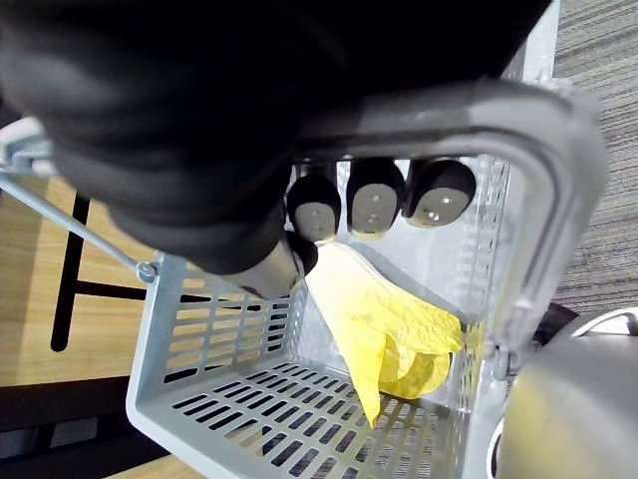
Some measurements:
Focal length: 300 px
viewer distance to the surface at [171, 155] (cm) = 4.8
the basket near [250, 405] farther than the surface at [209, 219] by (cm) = 22.1
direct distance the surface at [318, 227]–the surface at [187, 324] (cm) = 24.6
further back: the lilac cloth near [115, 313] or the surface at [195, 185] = no lilac cloth in view
